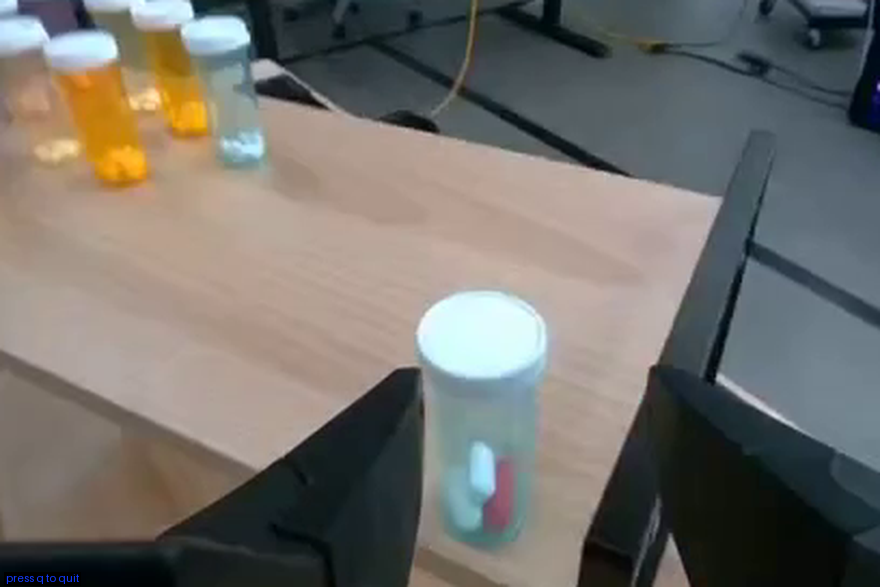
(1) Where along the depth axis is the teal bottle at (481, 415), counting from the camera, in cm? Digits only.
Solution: 14.1
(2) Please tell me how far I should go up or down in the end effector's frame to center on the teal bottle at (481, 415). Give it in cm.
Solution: 2.1 down
